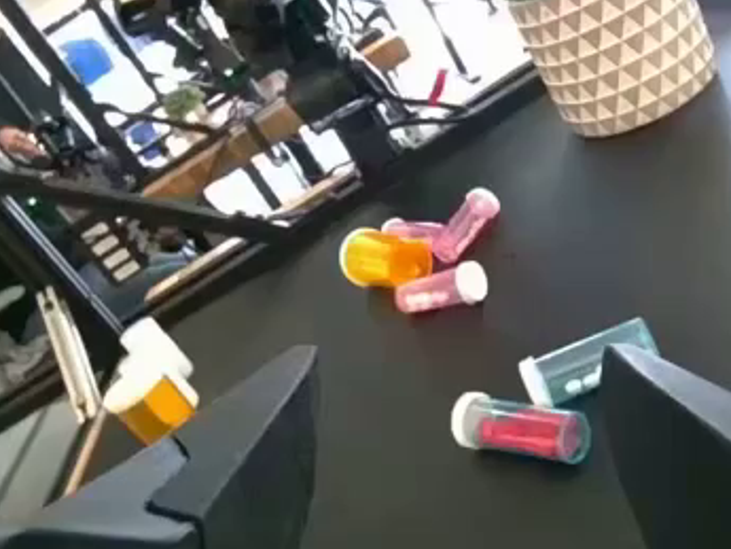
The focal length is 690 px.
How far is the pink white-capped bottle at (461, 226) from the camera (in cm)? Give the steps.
True size: about 6.8 cm
Opposite edges: (436, 256), (492, 193)
Size in the image = sqrt((492 - 436)^2 + (256 - 193)^2) = 84 px
Distance = focal length * true size / size in the image = 690 * 6.8 / 84 = 55.9 cm
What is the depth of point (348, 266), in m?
0.555
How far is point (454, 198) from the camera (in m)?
0.639
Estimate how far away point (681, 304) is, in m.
0.352
